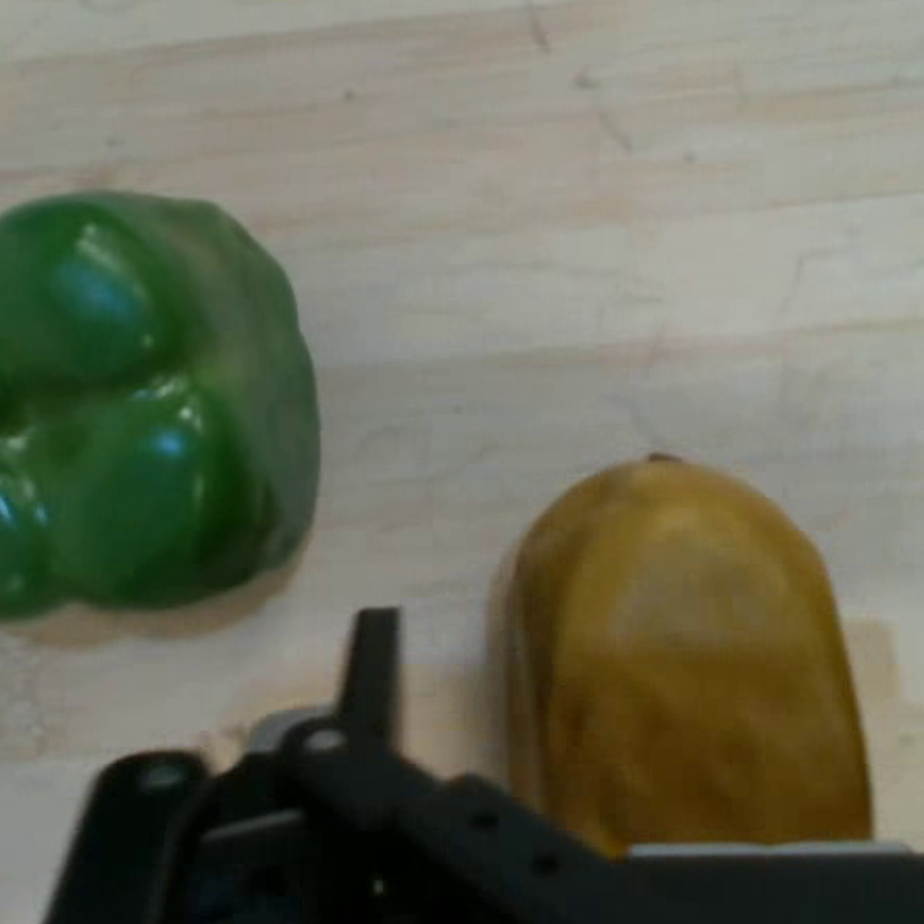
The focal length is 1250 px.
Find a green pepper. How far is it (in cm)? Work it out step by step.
Pixel: (73, 388)
Edge pixels: (43, 200), (101, 604)
Apparent size = sqrt((101 - 43)^2 + (604 - 200)^2) = 408 px
Actual size: about 6.0 cm
Depth = focal length * actual size / apparent size = 1250 * 6.0 / 408 = 18.4 cm
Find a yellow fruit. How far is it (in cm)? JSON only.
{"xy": [731, 702], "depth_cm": 18.5}
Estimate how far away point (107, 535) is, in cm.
18.1
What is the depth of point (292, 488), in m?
0.220
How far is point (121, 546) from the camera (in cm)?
18.1
